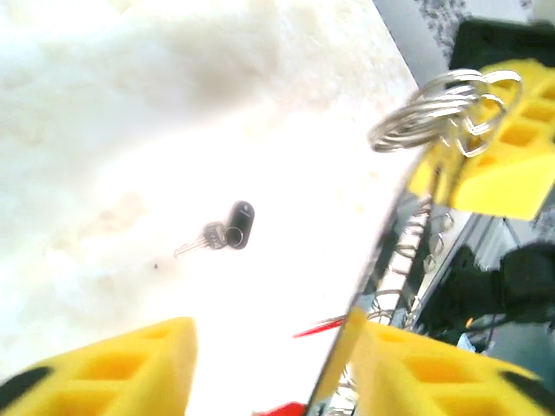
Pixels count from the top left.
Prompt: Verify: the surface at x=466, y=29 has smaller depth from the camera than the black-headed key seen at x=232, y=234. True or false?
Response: True.

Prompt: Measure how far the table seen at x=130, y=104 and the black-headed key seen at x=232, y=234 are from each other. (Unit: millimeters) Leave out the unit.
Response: 143

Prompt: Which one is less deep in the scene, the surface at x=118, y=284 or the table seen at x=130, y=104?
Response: surface at x=118, y=284

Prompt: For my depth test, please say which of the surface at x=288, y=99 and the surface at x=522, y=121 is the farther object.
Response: surface at x=288, y=99

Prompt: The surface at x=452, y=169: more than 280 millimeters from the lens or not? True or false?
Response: False.

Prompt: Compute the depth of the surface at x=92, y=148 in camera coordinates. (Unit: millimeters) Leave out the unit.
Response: 261

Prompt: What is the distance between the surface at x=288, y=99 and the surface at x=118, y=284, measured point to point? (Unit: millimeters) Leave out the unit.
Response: 282

